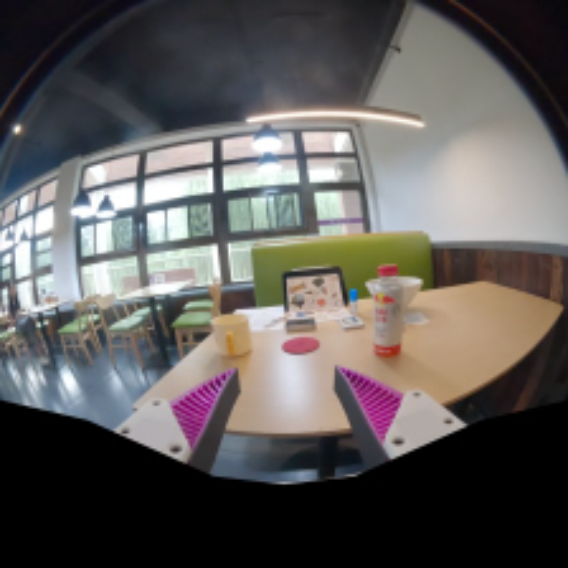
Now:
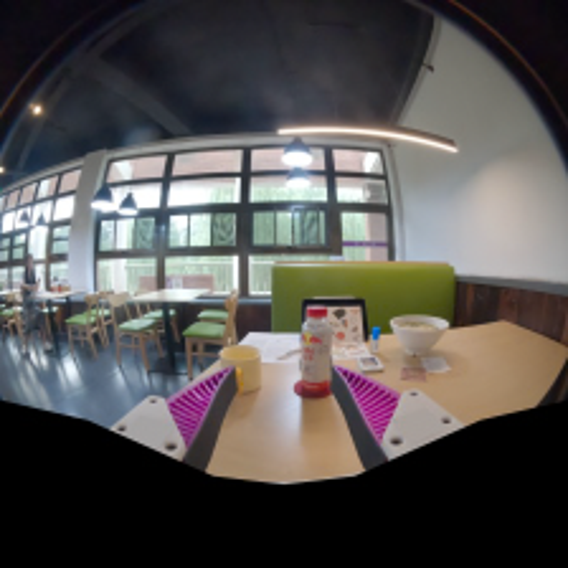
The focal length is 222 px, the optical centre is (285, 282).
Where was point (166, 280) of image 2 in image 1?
[148, 277]
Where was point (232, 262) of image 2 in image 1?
[211, 252]
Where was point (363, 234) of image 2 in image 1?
[338, 212]
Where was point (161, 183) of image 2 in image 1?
[135, 183]
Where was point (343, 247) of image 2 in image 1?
[319, 226]
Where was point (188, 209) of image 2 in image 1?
[164, 204]
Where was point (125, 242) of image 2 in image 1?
[105, 245]
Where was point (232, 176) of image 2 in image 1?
[204, 167]
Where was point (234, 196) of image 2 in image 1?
[208, 187]
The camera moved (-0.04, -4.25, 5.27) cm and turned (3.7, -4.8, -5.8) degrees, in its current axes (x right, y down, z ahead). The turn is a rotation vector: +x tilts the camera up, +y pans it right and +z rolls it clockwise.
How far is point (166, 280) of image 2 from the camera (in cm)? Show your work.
Same point in image 1: (148, 277)
Lens distortion: too large to triangulate
Depth ≈ 304.2 cm
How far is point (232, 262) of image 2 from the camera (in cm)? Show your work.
Same point in image 1: (211, 252)
Lens distortion: small
Without the rotation = (211, 252) rotated by (-3.7, 4.8, 5.8) degrees = (234, 261)
Parallax in x = 234 - 232 = 2 px, too small to triangulate
Depth ≈ 309.7 cm
